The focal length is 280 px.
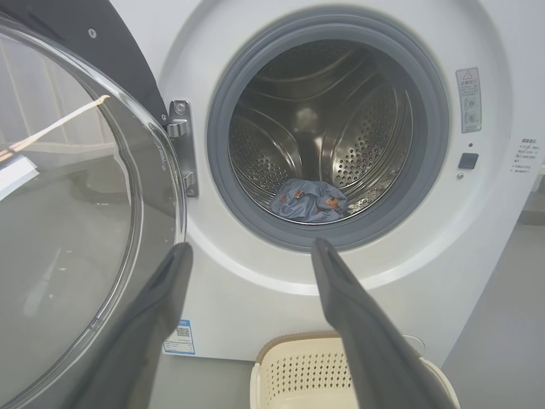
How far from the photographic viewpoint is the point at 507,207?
39.1cm

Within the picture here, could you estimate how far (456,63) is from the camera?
12.97 inches

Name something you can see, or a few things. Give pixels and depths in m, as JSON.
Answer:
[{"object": "warning sticker", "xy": [469, 99], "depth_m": 0.347}, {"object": "basket", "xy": [293, 370], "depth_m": 0.502}]

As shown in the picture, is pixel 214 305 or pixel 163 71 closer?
pixel 163 71

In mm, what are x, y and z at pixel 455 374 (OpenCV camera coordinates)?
(376, 349, 576)

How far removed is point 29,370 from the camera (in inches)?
8.29

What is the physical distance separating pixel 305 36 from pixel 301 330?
1.540 ft

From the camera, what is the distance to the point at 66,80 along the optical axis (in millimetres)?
184

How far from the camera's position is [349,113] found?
0.647 meters

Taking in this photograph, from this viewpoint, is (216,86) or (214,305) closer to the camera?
(216,86)

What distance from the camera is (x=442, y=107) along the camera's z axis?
13.85 inches

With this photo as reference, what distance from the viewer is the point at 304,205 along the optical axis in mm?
532

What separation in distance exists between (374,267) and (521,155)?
251 millimetres

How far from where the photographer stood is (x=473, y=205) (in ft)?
1.317

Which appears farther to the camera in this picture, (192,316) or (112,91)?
(192,316)

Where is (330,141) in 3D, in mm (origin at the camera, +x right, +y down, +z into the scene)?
(140, -151, 668)

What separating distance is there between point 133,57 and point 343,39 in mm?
234

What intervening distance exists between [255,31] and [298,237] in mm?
297
